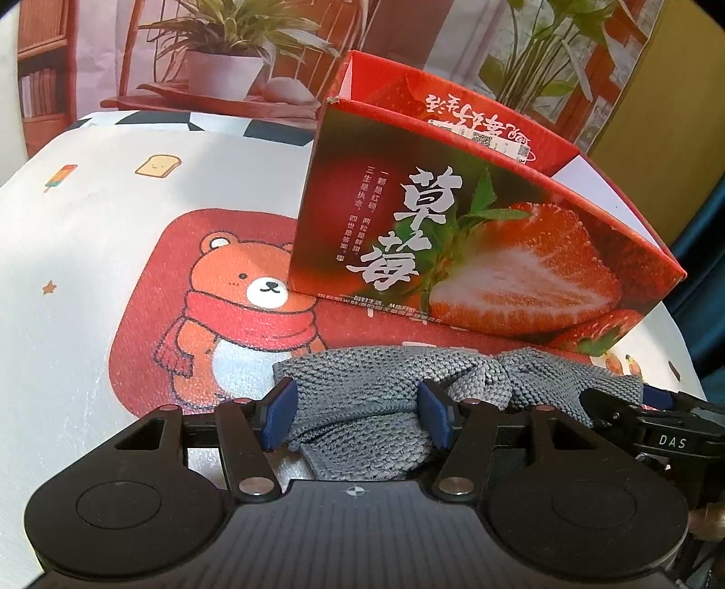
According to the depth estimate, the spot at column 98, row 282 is 17.8 cm from the camera.
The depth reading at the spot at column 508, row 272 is 19.5 cm.
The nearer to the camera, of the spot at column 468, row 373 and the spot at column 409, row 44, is the spot at column 468, row 373.
